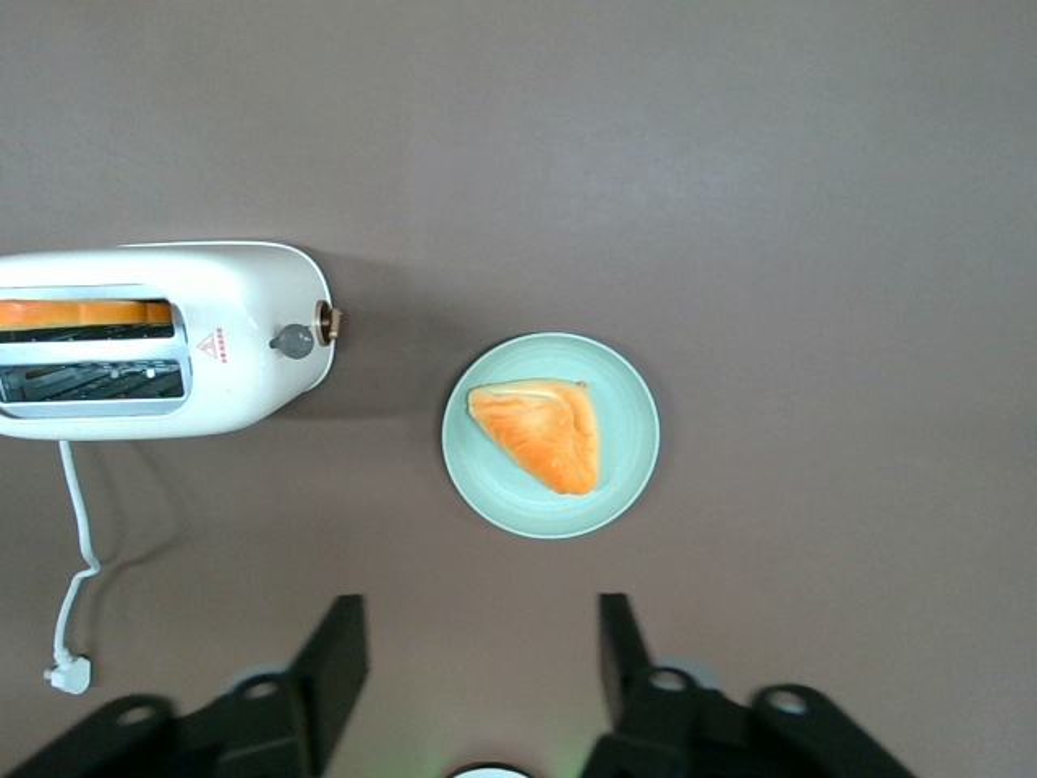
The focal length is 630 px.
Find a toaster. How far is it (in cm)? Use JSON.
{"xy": [149, 339], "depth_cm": 42.3}
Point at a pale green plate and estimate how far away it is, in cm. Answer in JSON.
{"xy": [506, 495], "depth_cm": 60.8}
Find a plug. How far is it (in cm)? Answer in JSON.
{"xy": [70, 679], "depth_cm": 64.2}
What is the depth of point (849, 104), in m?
0.532
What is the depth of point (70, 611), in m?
0.646
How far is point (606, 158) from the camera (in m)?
0.542
